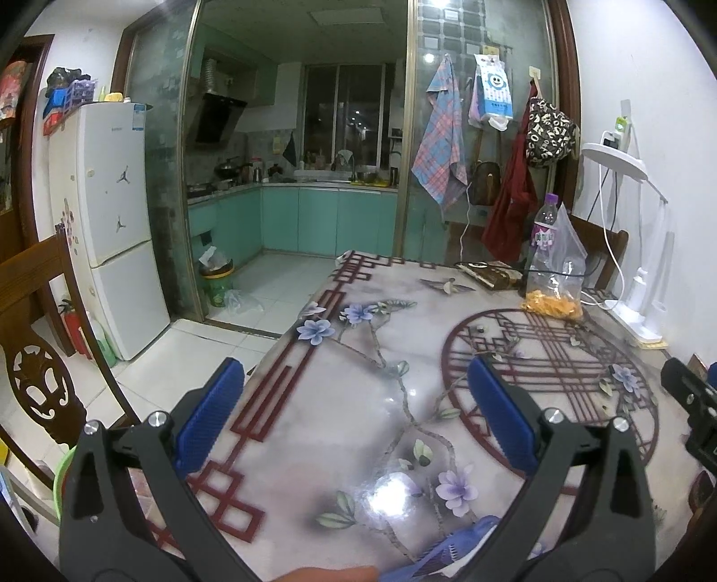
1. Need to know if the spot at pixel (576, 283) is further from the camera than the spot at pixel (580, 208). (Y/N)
N
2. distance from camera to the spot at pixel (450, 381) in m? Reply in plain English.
Roughly 0.337 m from the viewpoint.
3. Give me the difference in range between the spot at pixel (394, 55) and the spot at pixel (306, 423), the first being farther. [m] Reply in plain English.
By about 1.968 m.
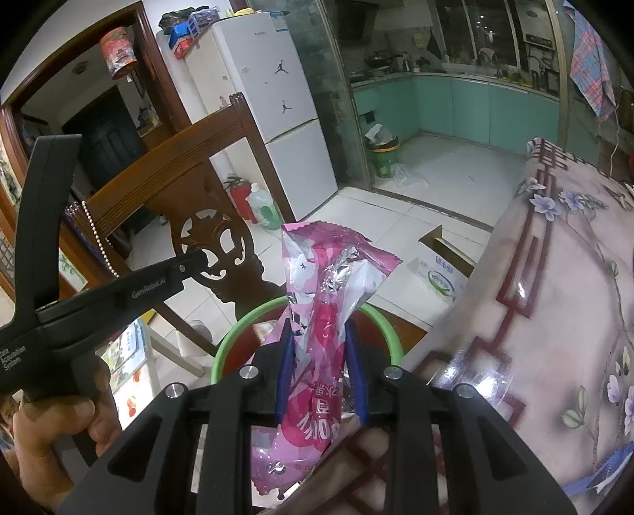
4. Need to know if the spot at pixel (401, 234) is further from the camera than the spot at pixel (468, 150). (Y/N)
N
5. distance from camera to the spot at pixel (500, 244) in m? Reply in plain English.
Roughly 0.229 m from the viewpoint.
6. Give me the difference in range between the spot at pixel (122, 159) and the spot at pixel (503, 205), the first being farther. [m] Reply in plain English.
By about 0.779 m.
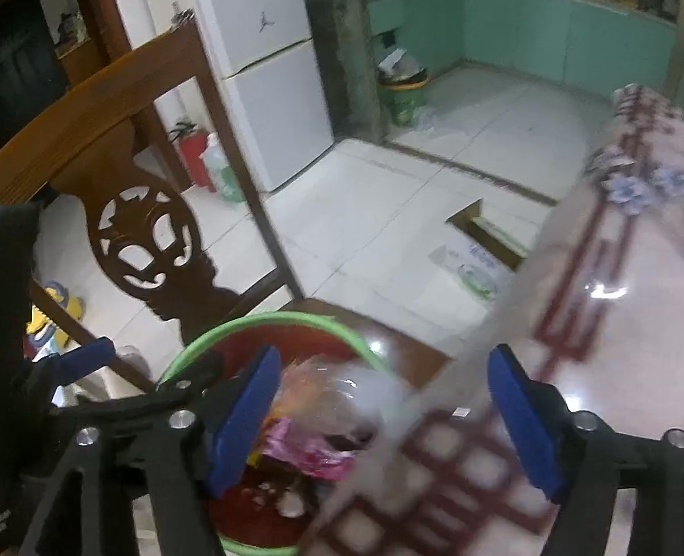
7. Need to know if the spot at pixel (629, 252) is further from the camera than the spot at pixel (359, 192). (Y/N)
N
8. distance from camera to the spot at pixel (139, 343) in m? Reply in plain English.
Roughly 1.258 m from the viewpoint.
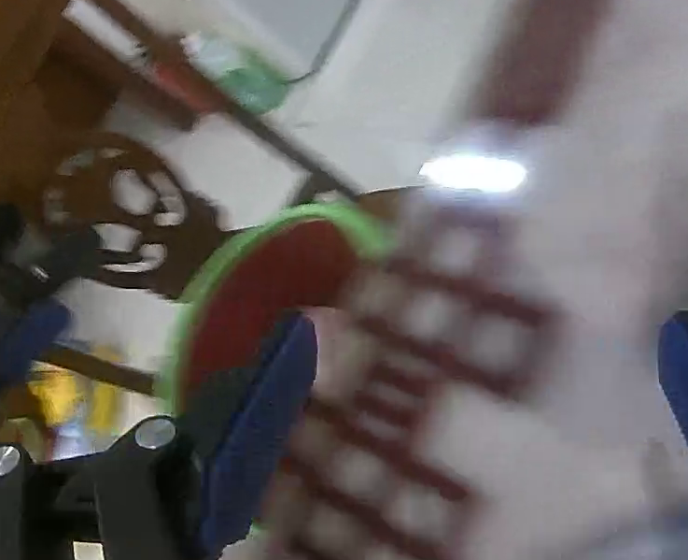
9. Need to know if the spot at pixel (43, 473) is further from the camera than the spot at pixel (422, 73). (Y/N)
N
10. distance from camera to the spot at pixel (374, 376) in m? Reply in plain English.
Roughly 0.241 m from the viewpoint.
